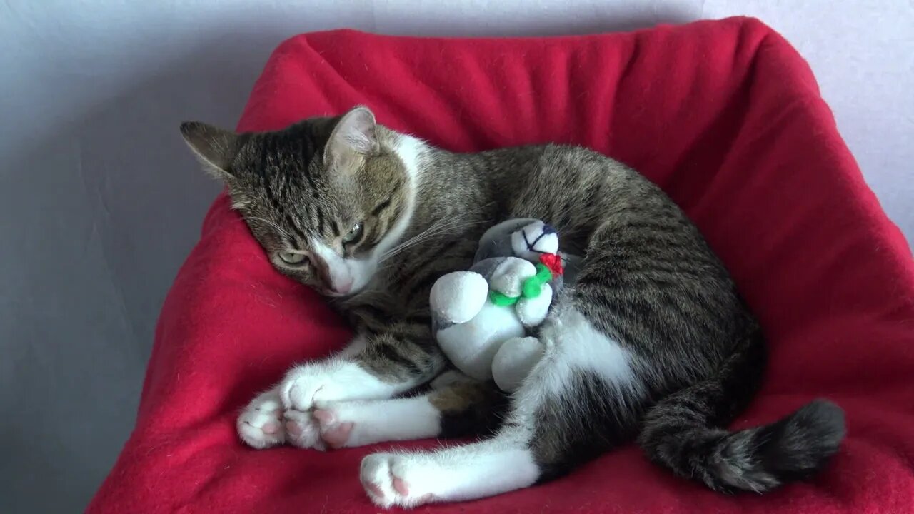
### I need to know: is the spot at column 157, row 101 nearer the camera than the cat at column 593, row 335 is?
no

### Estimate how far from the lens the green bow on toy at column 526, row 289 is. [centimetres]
roughly 53.9 cm

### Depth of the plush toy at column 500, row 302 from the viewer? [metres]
roughly 0.546 m

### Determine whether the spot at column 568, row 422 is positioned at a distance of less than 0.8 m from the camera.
yes

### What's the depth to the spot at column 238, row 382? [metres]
roughly 0.535 m

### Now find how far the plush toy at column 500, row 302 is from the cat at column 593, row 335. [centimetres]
roughly 6.4 cm

